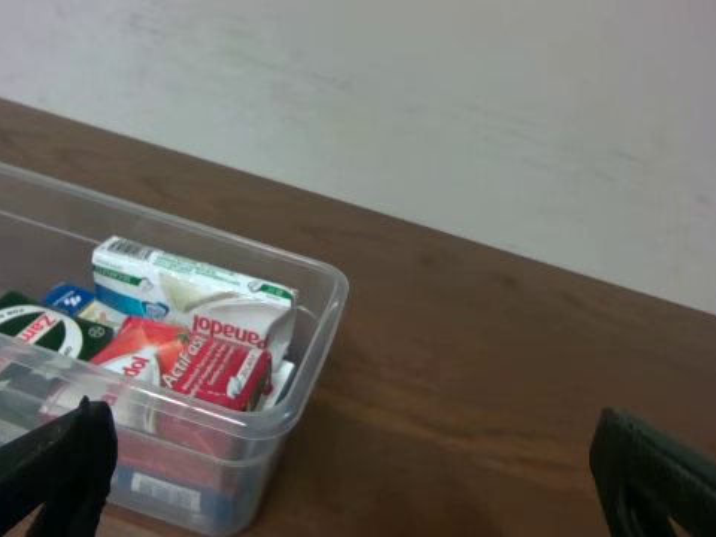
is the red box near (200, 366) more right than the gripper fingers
no
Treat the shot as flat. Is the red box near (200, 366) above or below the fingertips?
above
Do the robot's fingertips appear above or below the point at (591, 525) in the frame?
above
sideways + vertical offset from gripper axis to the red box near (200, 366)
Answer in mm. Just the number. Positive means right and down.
-77, 75
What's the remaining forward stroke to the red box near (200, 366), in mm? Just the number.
128
